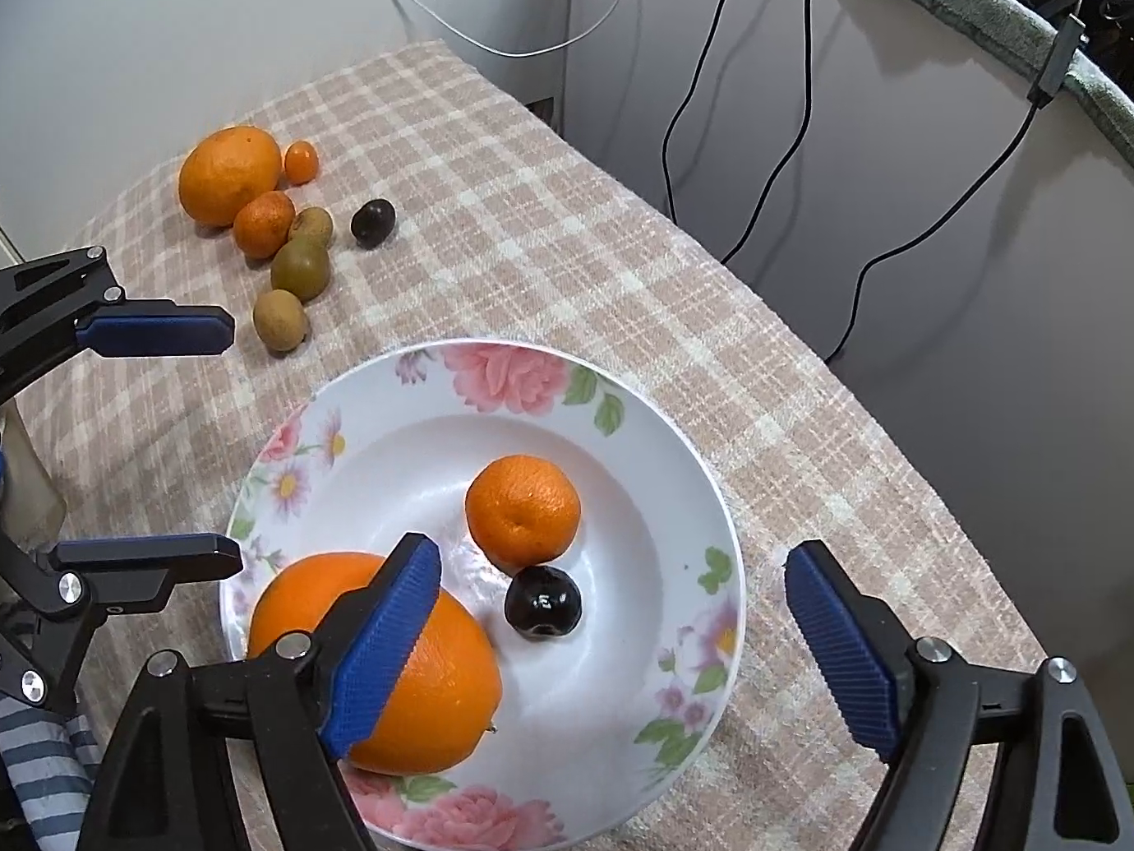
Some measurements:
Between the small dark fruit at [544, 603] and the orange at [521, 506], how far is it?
3.2 cm.
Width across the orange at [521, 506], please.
3.7 cm.
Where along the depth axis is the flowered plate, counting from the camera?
14.6 cm.
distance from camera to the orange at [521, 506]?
15.4 cm.
